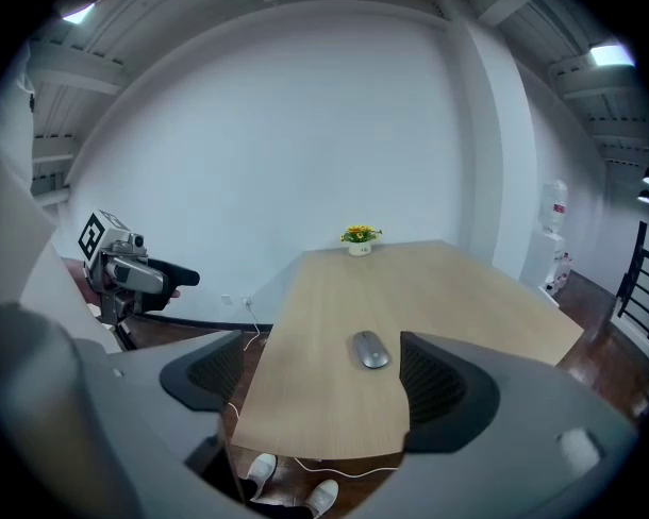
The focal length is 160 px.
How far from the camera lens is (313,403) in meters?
0.245

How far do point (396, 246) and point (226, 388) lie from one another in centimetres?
106.5

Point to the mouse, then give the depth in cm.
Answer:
(370, 350), 32.7 cm

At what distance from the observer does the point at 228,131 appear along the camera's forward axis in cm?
78.7

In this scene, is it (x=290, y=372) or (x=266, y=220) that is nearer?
(x=290, y=372)

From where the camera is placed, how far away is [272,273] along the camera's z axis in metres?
1.133

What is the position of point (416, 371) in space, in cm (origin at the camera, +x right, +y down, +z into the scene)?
(4.4, 5.4, 6.2)

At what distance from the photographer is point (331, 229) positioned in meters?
1.019

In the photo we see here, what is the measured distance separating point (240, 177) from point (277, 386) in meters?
1.103

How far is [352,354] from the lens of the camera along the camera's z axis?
0.342 meters

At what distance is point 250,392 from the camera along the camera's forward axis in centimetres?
26.2

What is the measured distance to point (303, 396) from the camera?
260 mm

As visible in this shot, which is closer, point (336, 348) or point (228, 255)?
point (336, 348)

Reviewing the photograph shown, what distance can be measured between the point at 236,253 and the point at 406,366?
1.224 m

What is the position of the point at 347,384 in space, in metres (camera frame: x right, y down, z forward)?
(0.046, 0.253, 0.276)

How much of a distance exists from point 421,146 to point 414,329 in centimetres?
109.1

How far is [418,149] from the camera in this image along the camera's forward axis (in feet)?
2.703

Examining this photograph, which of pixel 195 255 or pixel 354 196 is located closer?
pixel 354 196
